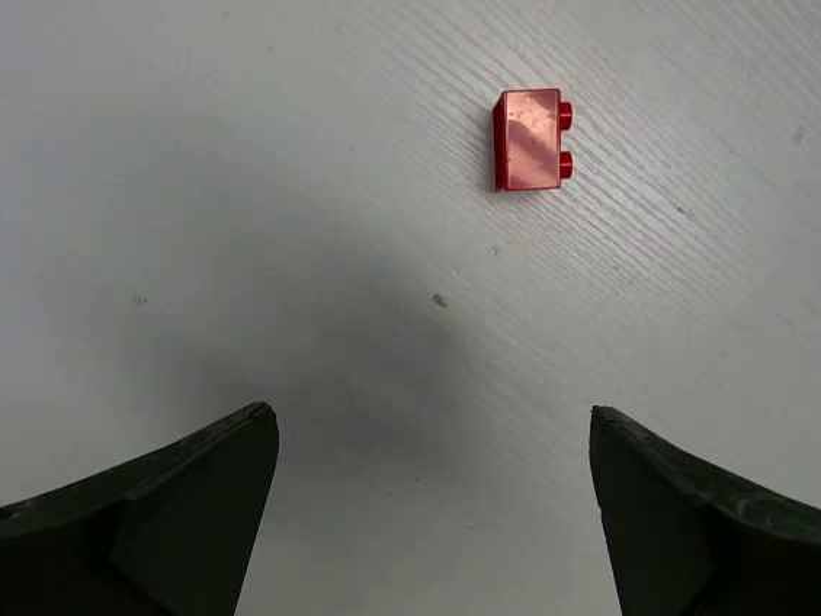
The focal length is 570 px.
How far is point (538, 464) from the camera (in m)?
0.250
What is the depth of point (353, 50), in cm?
20.7
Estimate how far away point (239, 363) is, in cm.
23.5
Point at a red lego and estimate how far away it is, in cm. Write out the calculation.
Location: (531, 116)
Edge pixels: (531, 91), (535, 189)
Span in pixels = sqrt((535 - 531)**2 + (189 - 91)**2) = 98 px
Real span ~ 3.1 cm
Depth = focal length * real span / span in pixels = 570 * 3.1 / 98 = 18.0 cm
